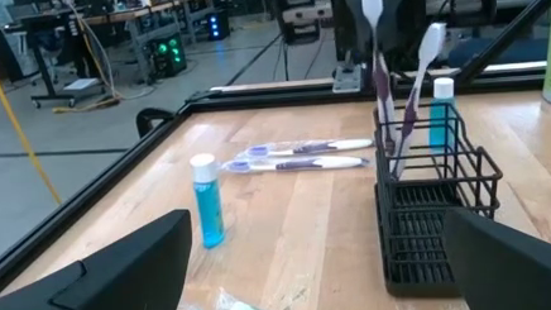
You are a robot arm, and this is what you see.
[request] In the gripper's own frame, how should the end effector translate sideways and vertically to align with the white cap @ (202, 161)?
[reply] 0.082 meters to the left and 0.085 meters down.
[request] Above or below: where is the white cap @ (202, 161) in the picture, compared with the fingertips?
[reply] Above.
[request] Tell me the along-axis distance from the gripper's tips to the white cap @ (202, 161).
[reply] 0.262 meters.
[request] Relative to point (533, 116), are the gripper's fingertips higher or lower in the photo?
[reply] Lower.
